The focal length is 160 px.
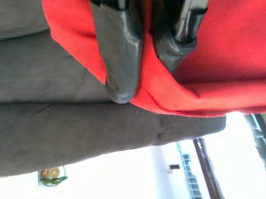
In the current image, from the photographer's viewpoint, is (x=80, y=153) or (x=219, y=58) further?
(x=80, y=153)

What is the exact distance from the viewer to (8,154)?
18.74 inches

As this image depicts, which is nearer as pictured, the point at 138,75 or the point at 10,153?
the point at 138,75

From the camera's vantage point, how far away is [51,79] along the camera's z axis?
21.81 inches

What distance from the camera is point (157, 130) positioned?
85.2cm

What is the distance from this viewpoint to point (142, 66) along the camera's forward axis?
0.214 ft

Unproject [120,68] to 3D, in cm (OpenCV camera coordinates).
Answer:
(-0.5, -1.1, 6.0)

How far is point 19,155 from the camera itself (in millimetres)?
491

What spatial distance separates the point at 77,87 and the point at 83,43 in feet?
1.819

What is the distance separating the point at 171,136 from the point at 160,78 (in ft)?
2.806

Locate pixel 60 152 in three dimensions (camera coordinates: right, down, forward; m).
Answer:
(-0.249, 0.180, 0.555)

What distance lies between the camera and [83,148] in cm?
60.0

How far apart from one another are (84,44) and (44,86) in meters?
0.534

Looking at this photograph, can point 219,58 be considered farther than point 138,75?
Yes

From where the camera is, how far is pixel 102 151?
26.26 inches

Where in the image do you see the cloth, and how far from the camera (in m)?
[166, 95], 0.074 m

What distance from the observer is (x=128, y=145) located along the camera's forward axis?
75.0 centimetres

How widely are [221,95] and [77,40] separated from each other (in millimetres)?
81
